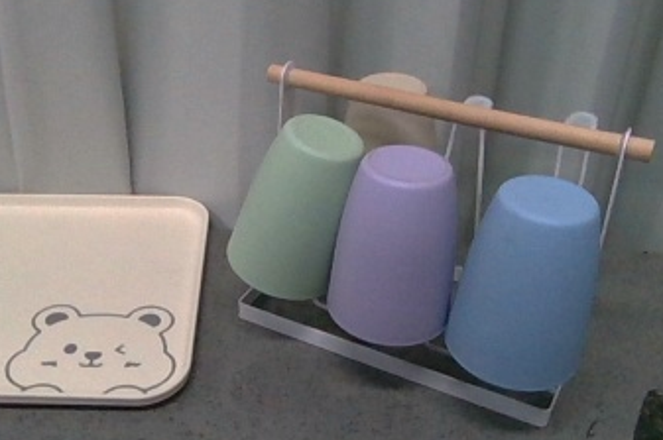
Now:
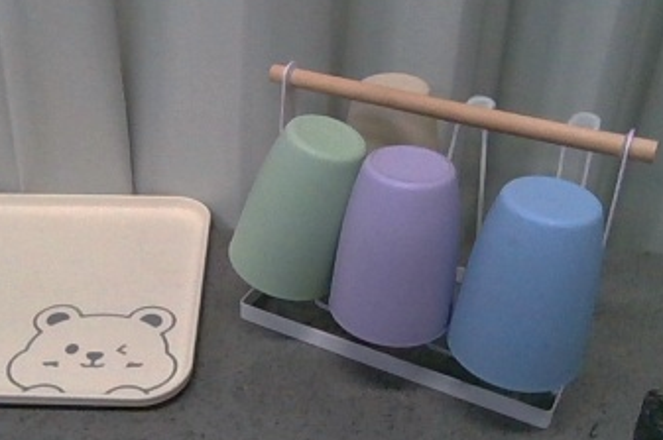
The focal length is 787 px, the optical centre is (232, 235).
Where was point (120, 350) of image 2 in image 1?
[119, 350]
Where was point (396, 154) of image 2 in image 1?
[394, 153]
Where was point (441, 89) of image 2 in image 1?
[439, 89]
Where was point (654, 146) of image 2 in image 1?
[650, 145]
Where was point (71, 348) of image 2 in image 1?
[70, 348]
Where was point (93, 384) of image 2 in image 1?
[91, 383]
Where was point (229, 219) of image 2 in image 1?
[227, 218]
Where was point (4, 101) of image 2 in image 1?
[3, 101]
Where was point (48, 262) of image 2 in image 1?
[46, 262]
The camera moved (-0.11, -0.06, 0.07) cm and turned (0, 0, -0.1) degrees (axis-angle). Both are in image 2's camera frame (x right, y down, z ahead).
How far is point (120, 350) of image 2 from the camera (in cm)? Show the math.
In image 1: (119, 350)
Lens distortion: small
Without the rotation = (119, 350) rotated by (0, 0, 0.1) degrees = (119, 350)
Shift in x = 119 − 120 = -1 px, too small to triangulate
Estimated depth ≈ 54.9 cm
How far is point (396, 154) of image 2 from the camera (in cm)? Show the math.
In image 1: (394, 153)
Lens distortion: small
Without the rotation = (394, 153) rotated by (0, 0, 0.1) degrees = (394, 153)
Shift in x = 394 − 396 = -2 px, too small to triangulate
Estimated depth ≈ 45.8 cm
